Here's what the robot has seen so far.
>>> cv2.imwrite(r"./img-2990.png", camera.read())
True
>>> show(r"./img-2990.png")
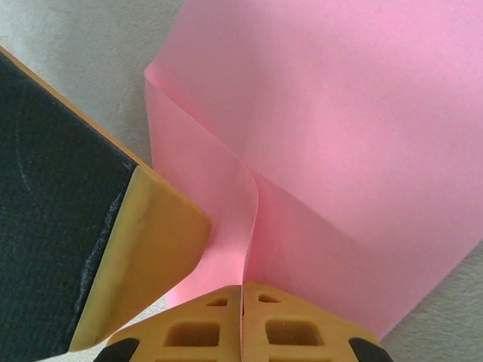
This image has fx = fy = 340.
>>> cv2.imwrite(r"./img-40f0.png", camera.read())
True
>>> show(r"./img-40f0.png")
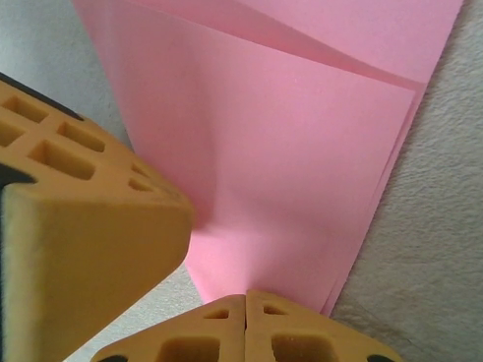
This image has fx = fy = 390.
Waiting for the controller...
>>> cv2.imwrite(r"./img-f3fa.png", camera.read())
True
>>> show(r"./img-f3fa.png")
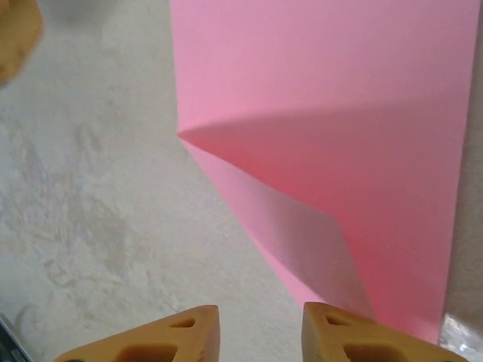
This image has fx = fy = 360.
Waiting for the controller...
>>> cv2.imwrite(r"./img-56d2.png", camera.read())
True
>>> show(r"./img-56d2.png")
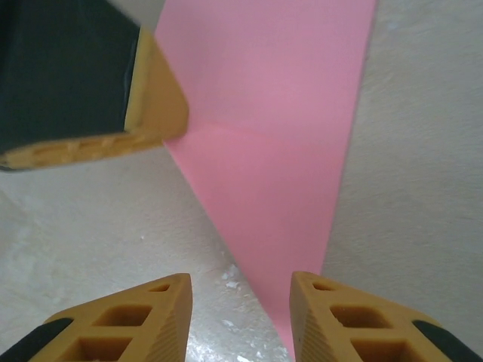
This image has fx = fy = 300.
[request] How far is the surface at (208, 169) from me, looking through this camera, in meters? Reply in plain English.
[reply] The distance from the camera to the surface at (208, 169) comes out to 0.153 m.
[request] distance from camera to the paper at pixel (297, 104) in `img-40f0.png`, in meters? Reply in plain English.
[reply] The photo places the paper at pixel (297, 104) in `img-40f0.png` at a depth of 0.076 m.
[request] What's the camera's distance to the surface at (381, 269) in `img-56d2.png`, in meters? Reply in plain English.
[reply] The surface at (381, 269) in `img-56d2.png` is at a depth of 0.129 m.
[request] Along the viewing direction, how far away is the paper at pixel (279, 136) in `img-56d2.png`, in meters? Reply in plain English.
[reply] The depth of the paper at pixel (279, 136) in `img-56d2.png` is 0.147 m.
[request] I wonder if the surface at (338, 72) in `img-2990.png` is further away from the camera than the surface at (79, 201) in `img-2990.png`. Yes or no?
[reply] Yes
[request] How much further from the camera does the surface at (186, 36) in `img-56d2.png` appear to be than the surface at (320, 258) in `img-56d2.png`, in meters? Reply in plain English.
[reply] Compared with the surface at (320, 258) in `img-56d2.png`, the surface at (186, 36) in `img-56d2.png` is farther from the lens by 0.031 m.
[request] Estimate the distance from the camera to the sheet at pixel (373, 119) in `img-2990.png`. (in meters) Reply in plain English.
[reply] The camera depth at the sheet at pixel (373, 119) in `img-2990.png` is 0.078 m.
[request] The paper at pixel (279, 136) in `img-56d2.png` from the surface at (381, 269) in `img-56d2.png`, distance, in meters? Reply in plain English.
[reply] Measured in 3D, the distance from the paper at pixel (279, 136) in `img-56d2.png` to the surface at (381, 269) in `img-56d2.png` is 0.076 m.
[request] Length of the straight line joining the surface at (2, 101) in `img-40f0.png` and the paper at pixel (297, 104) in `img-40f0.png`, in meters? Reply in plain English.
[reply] The distance separating the surface at (2, 101) in `img-40f0.png` and the paper at pixel (297, 104) in `img-40f0.png` is roughly 0.056 m.
